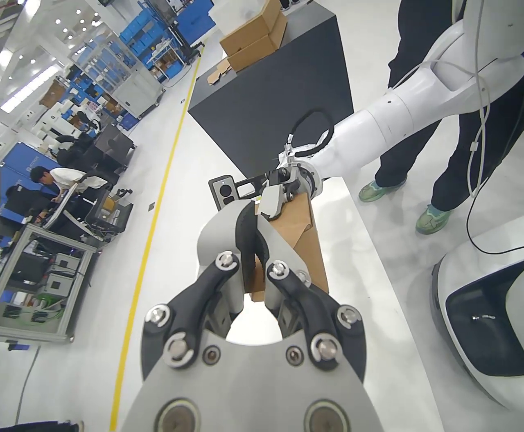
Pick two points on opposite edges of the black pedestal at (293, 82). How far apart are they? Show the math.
Physical size ≈ 70.7 cm
Opposite edges: (212, 139), (342, 48)
Apparent size = sqrt((342 - 212)^2 + (139 - 48)^2) = 159 px
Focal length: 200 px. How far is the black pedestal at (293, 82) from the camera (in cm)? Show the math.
Depth = focal length * physical size / apparent size = 200 * 70.7 / 159 = 88.9 cm
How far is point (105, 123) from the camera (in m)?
3.829
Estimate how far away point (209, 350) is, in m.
0.060
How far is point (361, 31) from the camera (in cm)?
202.8
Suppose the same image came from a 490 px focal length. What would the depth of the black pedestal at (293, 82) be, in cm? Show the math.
Depth = focal length * physical size / apparent size = 490 * 70.7 / 159 = 217.9 cm
